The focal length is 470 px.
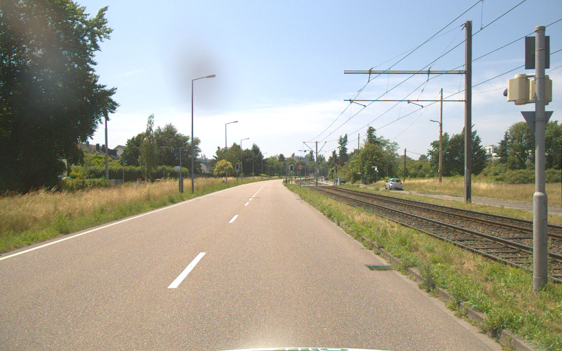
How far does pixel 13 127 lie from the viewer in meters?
30.8

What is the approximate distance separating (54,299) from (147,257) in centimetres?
309

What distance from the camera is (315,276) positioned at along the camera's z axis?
7355 millimetres

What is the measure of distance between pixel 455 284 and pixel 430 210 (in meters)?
20.1

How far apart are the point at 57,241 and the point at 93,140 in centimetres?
2497

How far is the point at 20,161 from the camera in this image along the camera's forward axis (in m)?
35.3

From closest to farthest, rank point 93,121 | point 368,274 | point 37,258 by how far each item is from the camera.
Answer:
1. point 368,274
2. point 37,258
3. point 93,121

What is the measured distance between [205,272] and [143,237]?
497 centimetres

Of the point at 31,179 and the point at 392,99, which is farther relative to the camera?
the point at 31,179

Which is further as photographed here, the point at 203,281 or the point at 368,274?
the point at 368,274

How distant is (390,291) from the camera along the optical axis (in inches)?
256

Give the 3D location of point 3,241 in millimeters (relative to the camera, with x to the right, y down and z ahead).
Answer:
(-5812, 1345, 9717)

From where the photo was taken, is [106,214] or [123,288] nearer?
[123,288]

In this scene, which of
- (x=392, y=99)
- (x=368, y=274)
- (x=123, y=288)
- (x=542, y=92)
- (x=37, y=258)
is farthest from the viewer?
(x=392, y=99)

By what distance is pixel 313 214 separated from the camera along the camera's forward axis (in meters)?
19.2

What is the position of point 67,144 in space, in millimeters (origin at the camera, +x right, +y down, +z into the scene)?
(-14535, -1802, 31441)

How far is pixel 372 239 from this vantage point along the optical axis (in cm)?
1021

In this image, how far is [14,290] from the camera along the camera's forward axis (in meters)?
6.30

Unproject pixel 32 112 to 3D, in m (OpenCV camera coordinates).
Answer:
(-16.33, -3.72, 30.45)

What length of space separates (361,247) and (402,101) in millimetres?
18733

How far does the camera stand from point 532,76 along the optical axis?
605 cm

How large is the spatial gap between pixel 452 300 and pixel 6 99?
3182cm

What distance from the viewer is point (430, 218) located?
20934 mm
